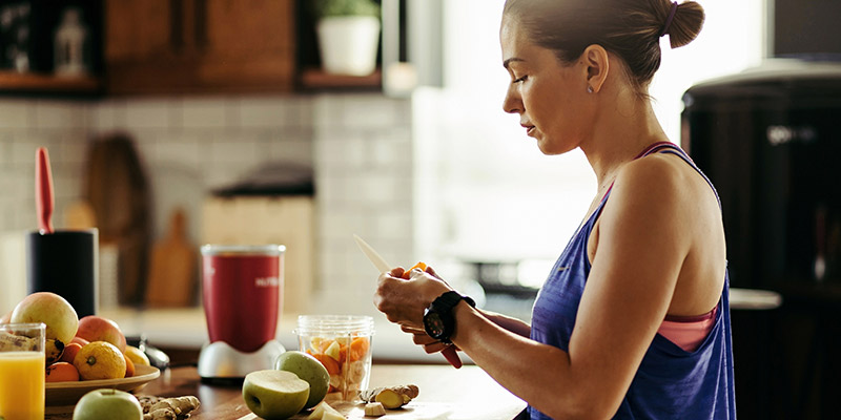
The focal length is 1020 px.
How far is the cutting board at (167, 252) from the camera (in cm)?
409.0
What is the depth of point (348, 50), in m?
3.619
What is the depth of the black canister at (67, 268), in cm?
189.5
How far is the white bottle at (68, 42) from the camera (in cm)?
394.1
